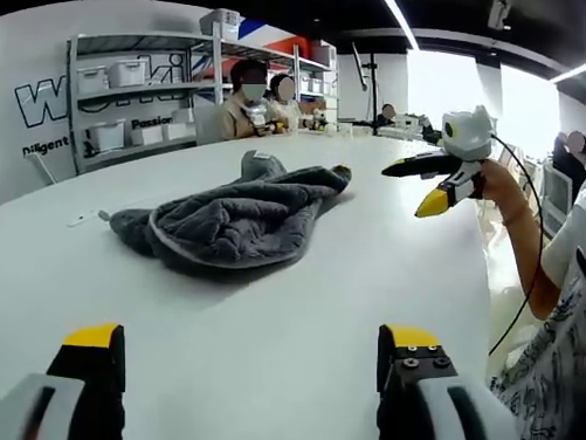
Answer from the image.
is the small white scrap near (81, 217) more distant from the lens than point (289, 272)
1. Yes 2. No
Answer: 1.
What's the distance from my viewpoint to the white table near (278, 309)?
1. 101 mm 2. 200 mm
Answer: 2.
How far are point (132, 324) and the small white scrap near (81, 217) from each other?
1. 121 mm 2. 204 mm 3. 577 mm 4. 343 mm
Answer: 4.
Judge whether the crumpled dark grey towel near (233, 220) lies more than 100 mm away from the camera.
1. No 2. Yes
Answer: 2.
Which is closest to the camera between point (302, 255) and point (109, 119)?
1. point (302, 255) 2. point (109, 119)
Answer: 1.
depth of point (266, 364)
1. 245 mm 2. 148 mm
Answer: 2.
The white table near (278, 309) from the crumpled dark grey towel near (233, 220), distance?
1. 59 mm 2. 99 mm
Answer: 2.
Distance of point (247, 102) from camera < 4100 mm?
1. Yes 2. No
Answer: 1.
